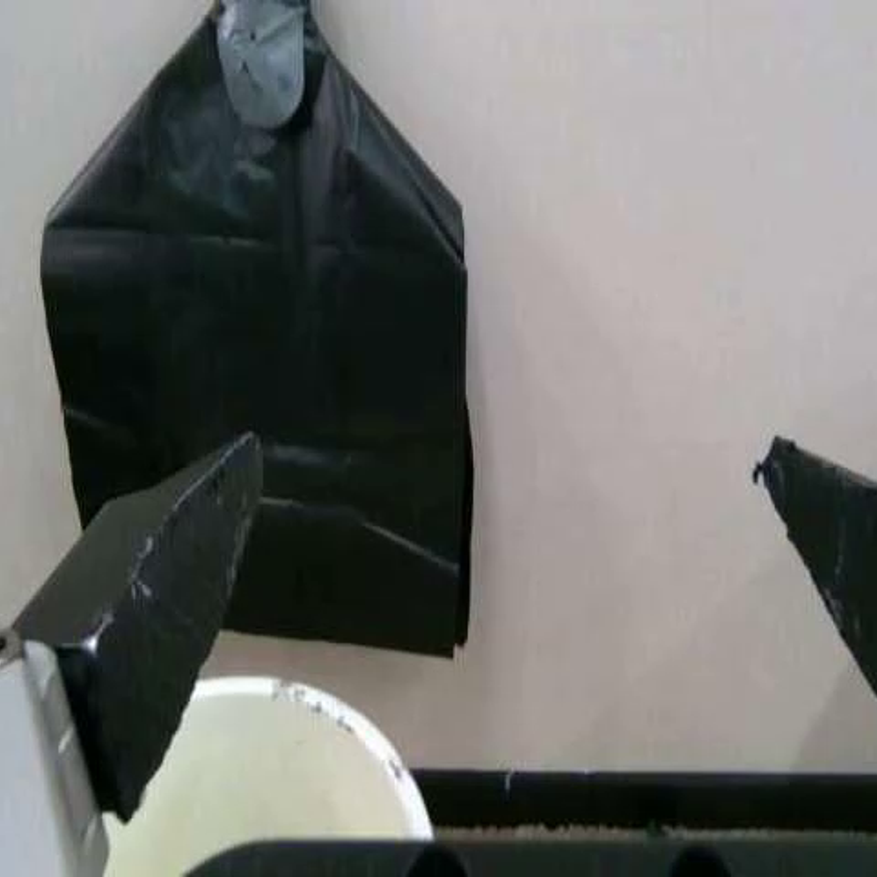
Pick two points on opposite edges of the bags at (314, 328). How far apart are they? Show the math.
Physical size ≈ 30.0 cm
Endpoints: (50, 337), (464, 324)
Size in pixels = √((464 − 50)² + (337 − 324)²) = 414 px
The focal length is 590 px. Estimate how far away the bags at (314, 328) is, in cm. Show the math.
Distance = focal length × physical size / size in pixels = 590 × 30.0 / 414 = 42.8 cm
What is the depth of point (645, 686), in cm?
56.9
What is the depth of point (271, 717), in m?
0.371
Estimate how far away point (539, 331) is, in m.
0.488
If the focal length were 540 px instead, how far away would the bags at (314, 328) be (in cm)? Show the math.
Distance = focal length × physical size / size in pixels = 540 × 30.0 / 414 = 39.1 cm
